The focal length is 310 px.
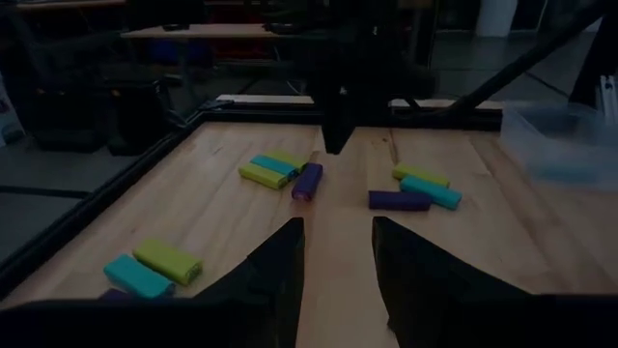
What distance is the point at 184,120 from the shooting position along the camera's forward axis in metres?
0.614

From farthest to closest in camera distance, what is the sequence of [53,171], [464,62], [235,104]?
1. [464,62]
2. [53,171]
3. [235,104]

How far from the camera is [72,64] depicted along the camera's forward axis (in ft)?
9.848

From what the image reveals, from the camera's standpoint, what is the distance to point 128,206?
16.36 inches

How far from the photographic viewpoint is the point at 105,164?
224.8 cm

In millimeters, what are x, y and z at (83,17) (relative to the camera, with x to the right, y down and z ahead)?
(-2300, -1605, 3123)

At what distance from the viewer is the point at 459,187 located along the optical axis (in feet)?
1.433

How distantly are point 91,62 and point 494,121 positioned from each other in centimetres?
381.8

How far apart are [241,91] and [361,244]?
10.972ft

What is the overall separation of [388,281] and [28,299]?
1.193 ft

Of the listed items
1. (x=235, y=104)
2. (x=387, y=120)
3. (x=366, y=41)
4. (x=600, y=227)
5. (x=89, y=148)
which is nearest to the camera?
(x=366, y=41)

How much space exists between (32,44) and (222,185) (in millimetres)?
3351

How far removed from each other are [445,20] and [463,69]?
4.310 feet

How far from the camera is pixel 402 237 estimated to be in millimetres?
87

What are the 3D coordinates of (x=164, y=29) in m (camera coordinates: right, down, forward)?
(-1.335, -1.342, 2.824)

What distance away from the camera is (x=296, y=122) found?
647mm

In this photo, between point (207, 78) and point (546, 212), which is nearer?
point (546, 212)

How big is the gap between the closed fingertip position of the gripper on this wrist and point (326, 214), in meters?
0.284

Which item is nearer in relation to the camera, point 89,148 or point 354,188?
point 354,188

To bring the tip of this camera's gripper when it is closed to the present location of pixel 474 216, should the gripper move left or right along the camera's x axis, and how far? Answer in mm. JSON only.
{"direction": "right", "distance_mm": 191}

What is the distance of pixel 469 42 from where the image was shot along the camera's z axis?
15.880 ft

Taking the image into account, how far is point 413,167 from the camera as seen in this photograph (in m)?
0.462

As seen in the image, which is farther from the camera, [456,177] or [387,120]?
[387,120]

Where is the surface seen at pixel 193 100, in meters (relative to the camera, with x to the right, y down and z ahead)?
(-1.186, -0.774, 3.143)

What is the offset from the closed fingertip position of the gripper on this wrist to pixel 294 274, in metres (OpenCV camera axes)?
(-0.014, 0.005, -0.032)

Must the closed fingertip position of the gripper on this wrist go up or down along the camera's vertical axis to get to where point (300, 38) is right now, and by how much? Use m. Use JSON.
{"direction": "up", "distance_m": 0.147}

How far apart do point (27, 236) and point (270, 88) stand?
2424 millimetres
